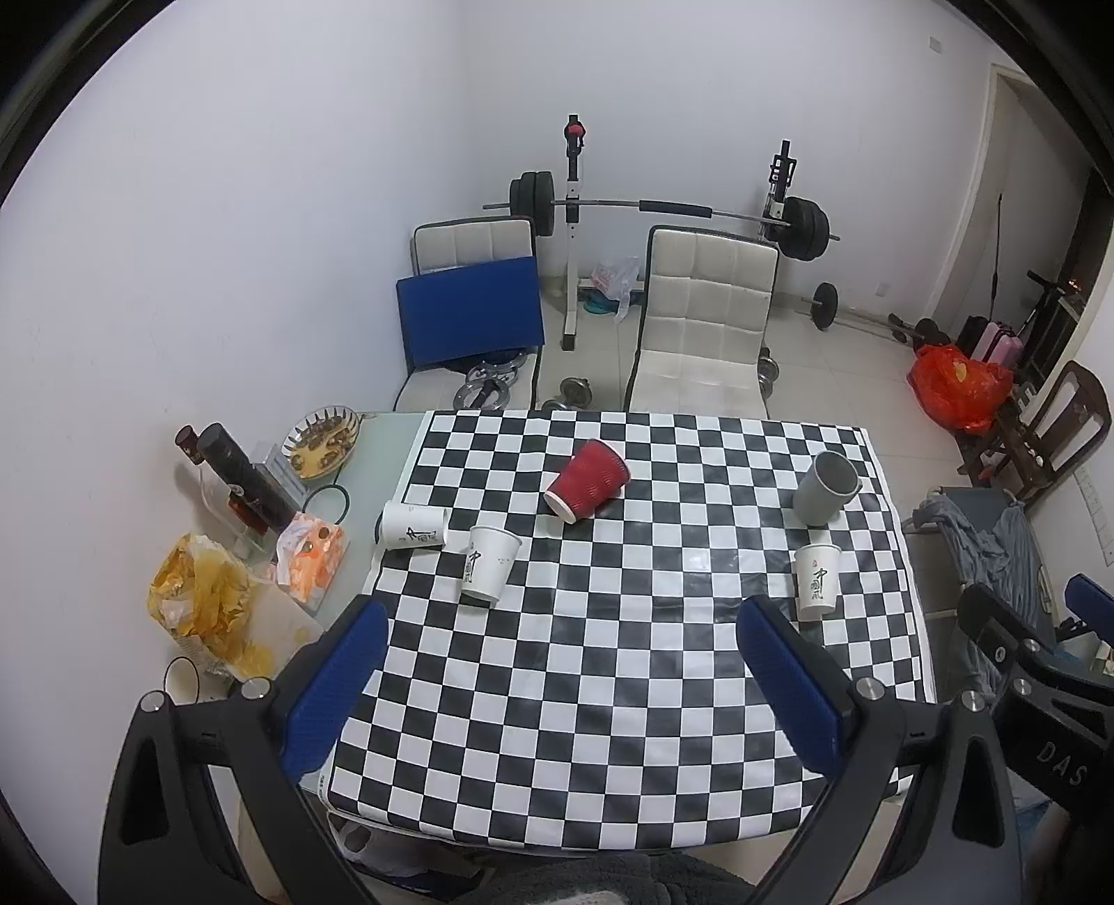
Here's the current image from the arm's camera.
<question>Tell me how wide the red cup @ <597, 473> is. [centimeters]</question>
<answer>Somewhere near 7.7 centimeters.</answer>
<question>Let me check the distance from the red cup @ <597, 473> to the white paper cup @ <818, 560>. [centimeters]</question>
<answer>Best guess: 34.4 centimeters.</answer>
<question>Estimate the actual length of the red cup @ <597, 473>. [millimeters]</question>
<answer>Approximately 122 millimeters.</answer>
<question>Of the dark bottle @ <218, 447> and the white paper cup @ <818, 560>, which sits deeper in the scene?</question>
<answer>The white paper cup lies farther out.</answer>
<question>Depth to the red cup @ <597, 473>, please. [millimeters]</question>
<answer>I'd say 609 millimeters.</answer>
